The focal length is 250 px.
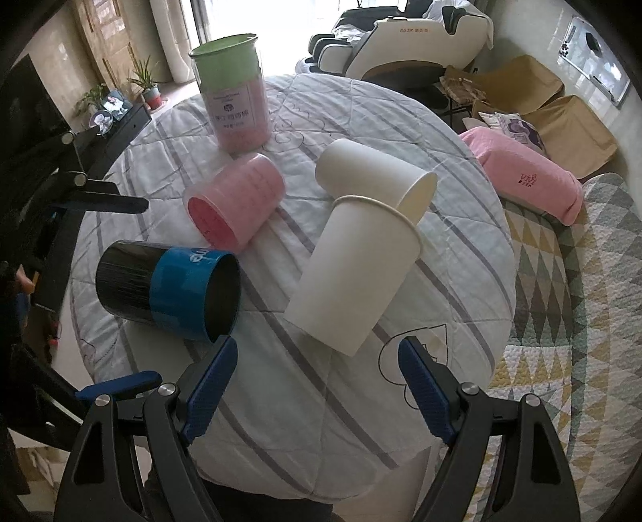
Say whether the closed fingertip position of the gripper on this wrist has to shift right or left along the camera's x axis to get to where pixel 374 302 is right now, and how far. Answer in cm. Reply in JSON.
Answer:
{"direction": "right", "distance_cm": 3.2}

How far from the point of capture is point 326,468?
0.142m

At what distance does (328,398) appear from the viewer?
162 millimetres

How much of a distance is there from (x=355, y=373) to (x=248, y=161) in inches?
7.12

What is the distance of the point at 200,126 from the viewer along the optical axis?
0.269m

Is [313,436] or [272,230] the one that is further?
[272,230]

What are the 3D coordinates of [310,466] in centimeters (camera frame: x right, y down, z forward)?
(-0.4, 14.0, 14.2)

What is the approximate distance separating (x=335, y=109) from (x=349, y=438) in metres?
0.364

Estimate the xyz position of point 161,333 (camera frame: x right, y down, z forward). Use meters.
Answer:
(-0.130, 0.048, 0.174)

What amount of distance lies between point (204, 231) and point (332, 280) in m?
0.126

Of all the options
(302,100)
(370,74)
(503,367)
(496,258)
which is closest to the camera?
(496,258)

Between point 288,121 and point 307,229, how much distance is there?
0.167 meters

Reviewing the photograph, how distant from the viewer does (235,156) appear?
0.245m

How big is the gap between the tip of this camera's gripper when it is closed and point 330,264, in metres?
0.045

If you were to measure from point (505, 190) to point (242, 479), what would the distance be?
0.946m

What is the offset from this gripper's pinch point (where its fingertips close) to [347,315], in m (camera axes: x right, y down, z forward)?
(0.016, -0.014, 0.005)

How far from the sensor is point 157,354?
0.167m

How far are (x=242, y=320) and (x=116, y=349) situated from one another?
5.21 inches

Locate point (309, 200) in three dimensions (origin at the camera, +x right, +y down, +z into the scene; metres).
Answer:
(-0.007, -0.069, 0.222)

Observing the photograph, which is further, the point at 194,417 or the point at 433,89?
the point at 433,89

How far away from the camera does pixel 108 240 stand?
0.204m

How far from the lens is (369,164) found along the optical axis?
16.8cm

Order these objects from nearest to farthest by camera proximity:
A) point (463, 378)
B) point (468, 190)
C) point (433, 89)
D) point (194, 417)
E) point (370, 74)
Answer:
1. point (194, 417)
2. point (463, 378)
3. point (468, 190)
4. point (370, 74)
5. point (433, 89)

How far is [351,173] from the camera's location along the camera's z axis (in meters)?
0.175

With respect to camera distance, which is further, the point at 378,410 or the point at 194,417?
the point at 378,410

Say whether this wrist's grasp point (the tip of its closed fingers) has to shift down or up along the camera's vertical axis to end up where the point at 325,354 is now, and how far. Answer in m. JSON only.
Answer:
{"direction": "down", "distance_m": 0.021}

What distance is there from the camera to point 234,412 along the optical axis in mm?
155
